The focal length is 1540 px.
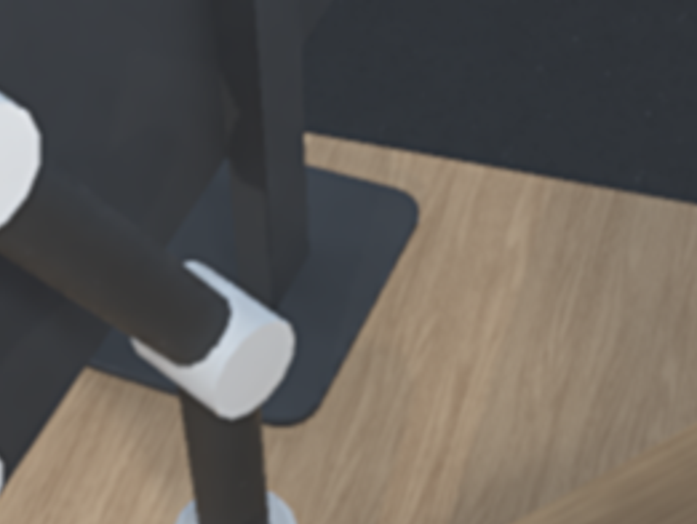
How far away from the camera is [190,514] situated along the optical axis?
2.787 ft

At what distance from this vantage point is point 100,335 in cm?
80.6

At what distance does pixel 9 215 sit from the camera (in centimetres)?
53.4

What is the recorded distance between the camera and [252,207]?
0.930m

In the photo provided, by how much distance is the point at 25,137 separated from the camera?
0.521m

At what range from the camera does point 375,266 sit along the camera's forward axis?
1.017 m

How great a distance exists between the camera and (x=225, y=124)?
2.920 feet

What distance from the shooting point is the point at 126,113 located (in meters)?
0.768

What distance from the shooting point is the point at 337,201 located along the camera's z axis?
106.0 centimetres
